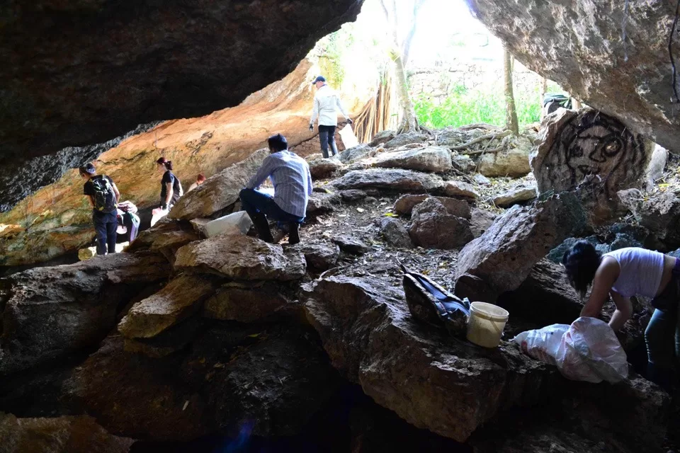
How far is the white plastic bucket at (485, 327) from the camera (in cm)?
297.5
